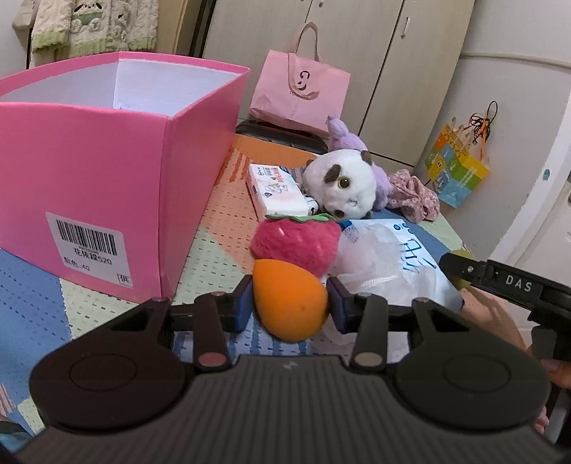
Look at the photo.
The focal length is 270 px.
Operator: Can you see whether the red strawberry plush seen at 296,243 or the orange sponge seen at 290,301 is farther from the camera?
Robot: The red strawberry plush
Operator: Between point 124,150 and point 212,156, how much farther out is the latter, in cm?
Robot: Approx. 11.3cm
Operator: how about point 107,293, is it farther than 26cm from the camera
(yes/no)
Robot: No
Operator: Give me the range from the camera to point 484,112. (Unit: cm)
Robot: Approx. 74.4cm
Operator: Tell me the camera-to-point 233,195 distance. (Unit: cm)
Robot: Approx. 26.0cm
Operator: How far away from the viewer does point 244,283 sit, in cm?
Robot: Approx. 13.1cm
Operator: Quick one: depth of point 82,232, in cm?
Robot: Approx. 9.9cm
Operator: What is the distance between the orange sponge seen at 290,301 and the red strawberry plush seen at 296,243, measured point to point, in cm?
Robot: Approx. 5.8cm
